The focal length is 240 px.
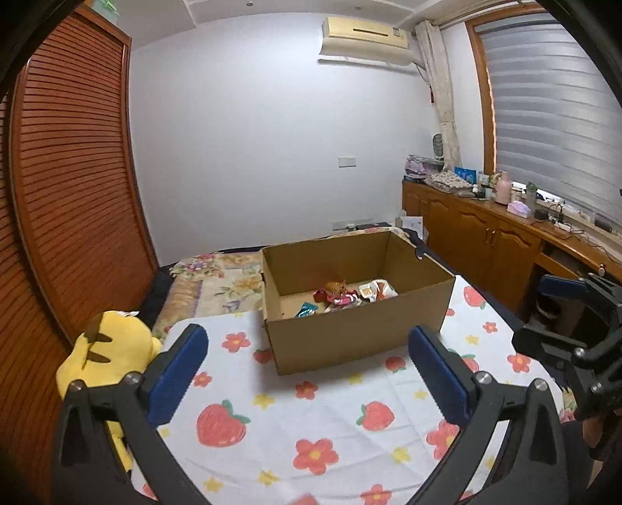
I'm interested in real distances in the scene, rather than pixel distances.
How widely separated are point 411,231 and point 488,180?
0.888 metres

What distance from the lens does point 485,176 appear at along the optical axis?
147.0 centimetres

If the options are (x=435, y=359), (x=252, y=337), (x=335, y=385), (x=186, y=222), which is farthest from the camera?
(x=186, y=222)

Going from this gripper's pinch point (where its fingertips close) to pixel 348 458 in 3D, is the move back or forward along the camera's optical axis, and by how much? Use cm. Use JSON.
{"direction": "forward", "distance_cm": 8.2}

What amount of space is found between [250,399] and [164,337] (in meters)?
0.524

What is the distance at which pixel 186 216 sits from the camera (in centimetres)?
195.1

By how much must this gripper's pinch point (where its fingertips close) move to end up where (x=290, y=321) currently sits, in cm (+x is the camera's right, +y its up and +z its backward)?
(-2.3, -4.5, -16.3)

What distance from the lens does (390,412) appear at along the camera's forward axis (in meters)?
0.266

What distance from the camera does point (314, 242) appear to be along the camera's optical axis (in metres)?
0.511

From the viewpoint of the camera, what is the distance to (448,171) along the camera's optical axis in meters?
1.770

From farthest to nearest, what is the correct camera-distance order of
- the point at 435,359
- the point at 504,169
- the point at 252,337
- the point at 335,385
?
the point at 504,169 > the point at 252,337 > the point at 335,385 > the point at 435,359

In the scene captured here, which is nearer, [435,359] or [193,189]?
[435,359]

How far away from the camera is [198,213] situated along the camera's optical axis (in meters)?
1.969

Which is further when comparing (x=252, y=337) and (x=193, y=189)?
(x=193, y=189)

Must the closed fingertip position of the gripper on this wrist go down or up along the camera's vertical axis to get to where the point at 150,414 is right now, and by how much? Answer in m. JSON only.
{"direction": "down", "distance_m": 0.017}

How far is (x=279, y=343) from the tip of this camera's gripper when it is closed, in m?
0.200

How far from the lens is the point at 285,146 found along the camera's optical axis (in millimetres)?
1888

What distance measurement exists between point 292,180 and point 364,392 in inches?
76.92

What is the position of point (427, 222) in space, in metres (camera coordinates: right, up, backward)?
(1.069, 0.315, -1.953)

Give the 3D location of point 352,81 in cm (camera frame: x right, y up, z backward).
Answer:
(39.9, 160.5, -171.7)

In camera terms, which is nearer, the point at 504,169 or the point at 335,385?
the point at 335,385

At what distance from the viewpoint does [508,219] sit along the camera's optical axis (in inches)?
41.51

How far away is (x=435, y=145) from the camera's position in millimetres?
2028

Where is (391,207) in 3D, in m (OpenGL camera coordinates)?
(0.851, 0.518, -2.332)

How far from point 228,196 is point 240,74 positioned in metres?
1.112

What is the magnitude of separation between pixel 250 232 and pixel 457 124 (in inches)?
87.55

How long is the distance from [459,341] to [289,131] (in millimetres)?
1978
